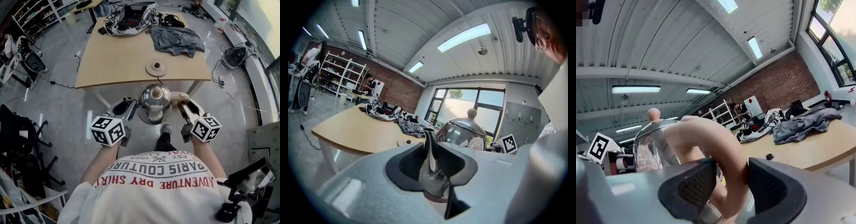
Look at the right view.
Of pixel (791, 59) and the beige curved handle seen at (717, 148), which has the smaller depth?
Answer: beige curved handle seen at (717, 148)
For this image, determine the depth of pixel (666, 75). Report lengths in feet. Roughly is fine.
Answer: 8
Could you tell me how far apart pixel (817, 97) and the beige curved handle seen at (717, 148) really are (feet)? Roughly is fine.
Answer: 15
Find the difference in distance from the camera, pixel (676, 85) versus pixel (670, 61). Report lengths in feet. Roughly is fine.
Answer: 4
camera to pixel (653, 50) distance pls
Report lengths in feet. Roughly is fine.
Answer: 6
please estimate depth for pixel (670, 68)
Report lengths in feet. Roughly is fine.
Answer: 8
